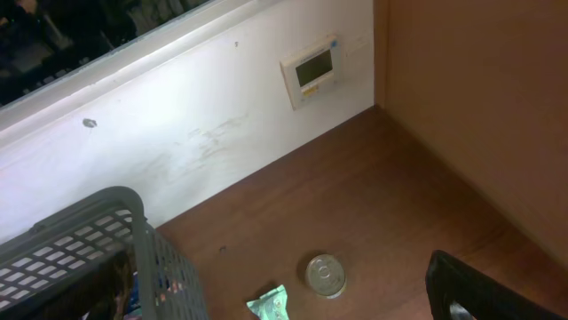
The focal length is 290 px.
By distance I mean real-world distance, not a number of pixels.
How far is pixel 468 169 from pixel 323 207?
305mm

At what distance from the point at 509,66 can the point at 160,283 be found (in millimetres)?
553

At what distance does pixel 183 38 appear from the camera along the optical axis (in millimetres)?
429

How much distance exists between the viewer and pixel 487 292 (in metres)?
0.07

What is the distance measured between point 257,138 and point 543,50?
496mm

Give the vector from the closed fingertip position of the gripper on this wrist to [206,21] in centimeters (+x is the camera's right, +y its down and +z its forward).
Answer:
(-11.2, -24.0, 33.4)

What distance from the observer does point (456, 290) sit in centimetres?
7.9

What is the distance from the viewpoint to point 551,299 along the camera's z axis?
1.519ft

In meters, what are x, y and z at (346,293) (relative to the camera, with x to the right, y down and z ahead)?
(0.122, 0.252, 0.537)

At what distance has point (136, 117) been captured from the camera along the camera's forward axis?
494 millimetres

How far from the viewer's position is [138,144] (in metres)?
0.53

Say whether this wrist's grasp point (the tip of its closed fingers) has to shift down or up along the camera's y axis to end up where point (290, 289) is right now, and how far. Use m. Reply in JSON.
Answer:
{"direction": "down", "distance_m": 0.221}

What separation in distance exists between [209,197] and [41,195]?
1.101 ft

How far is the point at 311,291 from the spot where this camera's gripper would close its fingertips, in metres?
0.51

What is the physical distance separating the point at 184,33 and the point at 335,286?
19.42 inches

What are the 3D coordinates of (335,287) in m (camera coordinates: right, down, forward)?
(0.097, 0.232, 0.520)

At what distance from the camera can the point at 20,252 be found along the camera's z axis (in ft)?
1.47

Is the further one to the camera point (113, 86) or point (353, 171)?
point (353, 171)

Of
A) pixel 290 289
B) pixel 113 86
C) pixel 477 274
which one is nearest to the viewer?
pixel 477 274

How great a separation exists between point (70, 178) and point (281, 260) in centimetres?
43.1

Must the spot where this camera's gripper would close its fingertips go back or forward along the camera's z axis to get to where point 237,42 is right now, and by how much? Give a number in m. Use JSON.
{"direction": "forward", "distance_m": 0.384}

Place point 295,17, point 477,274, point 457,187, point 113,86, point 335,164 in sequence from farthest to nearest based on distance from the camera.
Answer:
point 335,164 > point 457,187 > point 295,17 > point 113,86 > point 477,274

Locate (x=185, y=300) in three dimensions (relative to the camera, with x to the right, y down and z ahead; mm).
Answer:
(-153, 224, 456)

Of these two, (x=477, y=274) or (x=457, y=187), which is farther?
(x=457, y=187)

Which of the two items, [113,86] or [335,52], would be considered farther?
[335,52]

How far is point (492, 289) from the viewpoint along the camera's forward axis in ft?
0.22

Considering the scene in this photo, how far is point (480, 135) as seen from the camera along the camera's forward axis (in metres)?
0.50
